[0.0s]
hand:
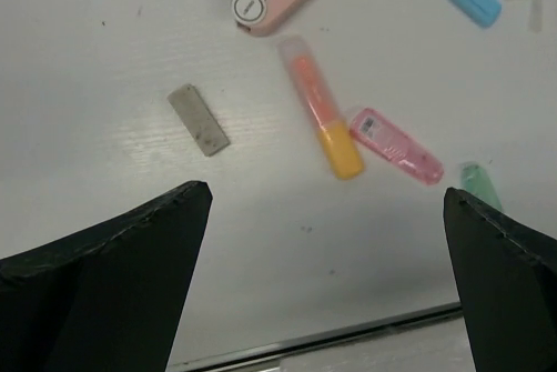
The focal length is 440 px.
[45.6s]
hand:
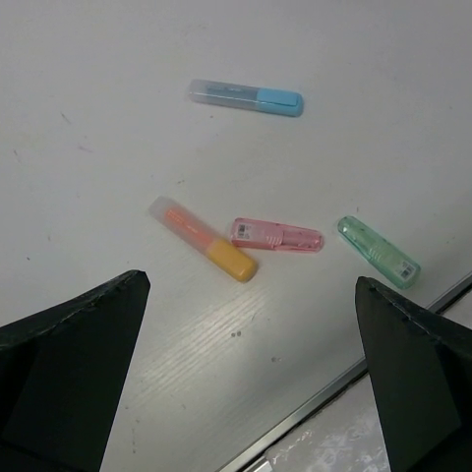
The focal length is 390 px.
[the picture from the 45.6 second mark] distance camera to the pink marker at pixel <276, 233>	36 cm
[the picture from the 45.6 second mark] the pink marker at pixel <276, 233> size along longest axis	9 cm
